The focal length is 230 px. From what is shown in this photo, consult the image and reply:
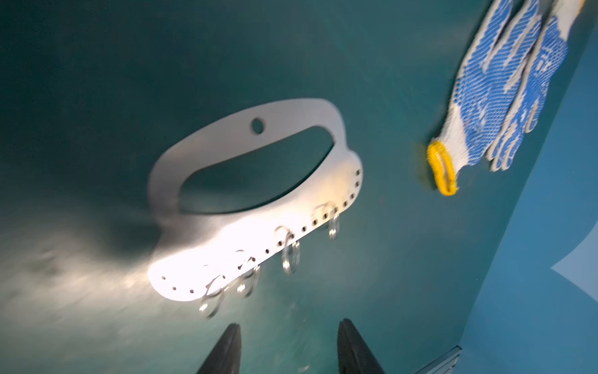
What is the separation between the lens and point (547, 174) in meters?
0.484

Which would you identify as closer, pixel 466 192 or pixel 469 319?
pixel 466 192

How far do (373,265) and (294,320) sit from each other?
0.096 meters

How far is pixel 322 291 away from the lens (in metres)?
0.189

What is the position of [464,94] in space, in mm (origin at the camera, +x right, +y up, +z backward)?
(153, 79, -227)

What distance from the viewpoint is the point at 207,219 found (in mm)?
118

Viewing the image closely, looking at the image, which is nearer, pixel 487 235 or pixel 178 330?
pixel 178 330

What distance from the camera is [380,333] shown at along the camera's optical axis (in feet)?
0.907

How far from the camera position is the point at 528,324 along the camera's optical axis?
0.473 meters

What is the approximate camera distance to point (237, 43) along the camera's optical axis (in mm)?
109

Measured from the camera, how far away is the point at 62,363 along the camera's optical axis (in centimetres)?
9.2

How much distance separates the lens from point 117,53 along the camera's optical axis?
0.085 m

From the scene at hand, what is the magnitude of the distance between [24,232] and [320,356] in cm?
23.1

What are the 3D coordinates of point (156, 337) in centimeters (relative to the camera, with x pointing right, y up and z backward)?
(-7.9, -7.8, -11.6)

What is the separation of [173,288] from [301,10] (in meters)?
0.152

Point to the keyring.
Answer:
(258, 196)

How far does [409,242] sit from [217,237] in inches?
8.52

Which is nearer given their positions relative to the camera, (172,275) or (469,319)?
(172,275)
